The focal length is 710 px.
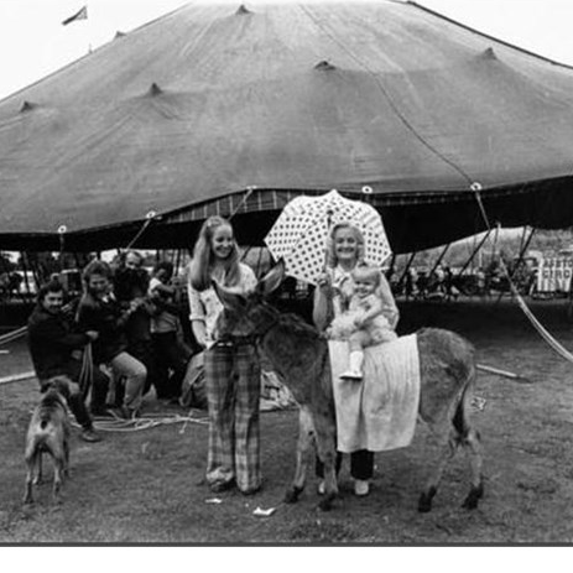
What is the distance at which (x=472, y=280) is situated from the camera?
16.5 m

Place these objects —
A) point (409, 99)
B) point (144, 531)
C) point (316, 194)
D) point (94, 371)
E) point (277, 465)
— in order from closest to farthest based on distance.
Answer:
1. point (144, 531)
2. point (277, 465)
3. point (94, 371)
4. point (316, 194)
5. point (409, 99)

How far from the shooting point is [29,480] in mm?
4448

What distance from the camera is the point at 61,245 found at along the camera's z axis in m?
9.52

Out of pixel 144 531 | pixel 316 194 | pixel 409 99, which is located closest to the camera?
pixel 144 531

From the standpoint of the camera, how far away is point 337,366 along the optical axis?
425 cm

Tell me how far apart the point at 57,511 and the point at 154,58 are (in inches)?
380

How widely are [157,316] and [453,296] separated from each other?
10.6 m

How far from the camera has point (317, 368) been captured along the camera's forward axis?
4.33 metres

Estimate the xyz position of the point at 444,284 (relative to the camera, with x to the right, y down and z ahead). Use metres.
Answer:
(3.70, -0.06, 16.54)

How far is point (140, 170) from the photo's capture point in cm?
944

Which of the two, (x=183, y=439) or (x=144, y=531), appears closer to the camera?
(x=144, y=531)

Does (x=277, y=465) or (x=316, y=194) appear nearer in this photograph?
(x=277, y=465)

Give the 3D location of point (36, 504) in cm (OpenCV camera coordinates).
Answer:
(-157, 136, 449)

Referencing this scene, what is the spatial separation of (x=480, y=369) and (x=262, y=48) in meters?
6.48

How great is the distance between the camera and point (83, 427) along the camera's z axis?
582cm

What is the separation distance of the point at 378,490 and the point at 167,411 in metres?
2.71

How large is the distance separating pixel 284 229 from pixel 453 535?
297 cm

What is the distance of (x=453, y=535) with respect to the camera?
4.01 m

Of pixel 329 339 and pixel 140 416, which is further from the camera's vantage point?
pixel 140 416

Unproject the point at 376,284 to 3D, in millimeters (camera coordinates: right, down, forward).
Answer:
(540, -15, 4236)

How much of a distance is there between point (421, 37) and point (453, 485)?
9474 mm

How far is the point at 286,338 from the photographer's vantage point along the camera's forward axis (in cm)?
435
